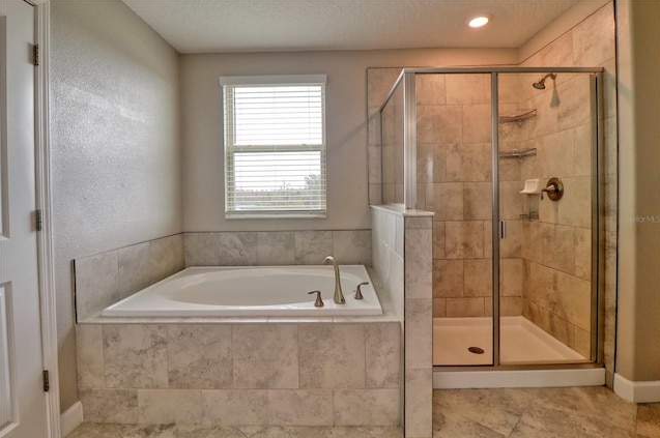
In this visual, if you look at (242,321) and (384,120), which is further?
(384,120)

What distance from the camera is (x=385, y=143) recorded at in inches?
97.6

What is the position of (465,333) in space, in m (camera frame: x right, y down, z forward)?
(1.07, 0.91, 2.49)

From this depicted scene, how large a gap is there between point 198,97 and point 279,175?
94cm

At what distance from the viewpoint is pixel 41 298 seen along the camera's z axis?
143 centimetres

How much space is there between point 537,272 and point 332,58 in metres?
2.33

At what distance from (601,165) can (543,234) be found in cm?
61

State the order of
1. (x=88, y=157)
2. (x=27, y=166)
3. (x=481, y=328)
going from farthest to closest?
(x=481, y=328) > (x=88, y=157) > (x=27, y=166)

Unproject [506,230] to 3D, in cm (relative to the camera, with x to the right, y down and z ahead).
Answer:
(124, 8, 222)

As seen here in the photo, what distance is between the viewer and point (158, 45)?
7.62 ft

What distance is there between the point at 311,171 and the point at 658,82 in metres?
2.18

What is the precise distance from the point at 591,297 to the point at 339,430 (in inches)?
66.9

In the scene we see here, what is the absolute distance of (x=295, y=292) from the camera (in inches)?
98.1

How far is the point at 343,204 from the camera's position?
106 inches

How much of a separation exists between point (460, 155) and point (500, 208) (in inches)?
22.7

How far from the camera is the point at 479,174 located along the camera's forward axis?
7.99 feet

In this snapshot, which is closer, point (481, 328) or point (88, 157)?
point (88, 157)

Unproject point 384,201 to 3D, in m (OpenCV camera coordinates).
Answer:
(0.45, -0.14, 2.56)

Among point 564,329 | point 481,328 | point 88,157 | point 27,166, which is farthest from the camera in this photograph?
point 481,328

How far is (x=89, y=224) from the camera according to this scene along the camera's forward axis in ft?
5.48

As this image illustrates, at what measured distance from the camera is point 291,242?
2.68 meters

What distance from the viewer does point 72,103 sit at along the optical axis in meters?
1.57

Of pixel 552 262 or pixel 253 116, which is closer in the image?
pixel 552 262
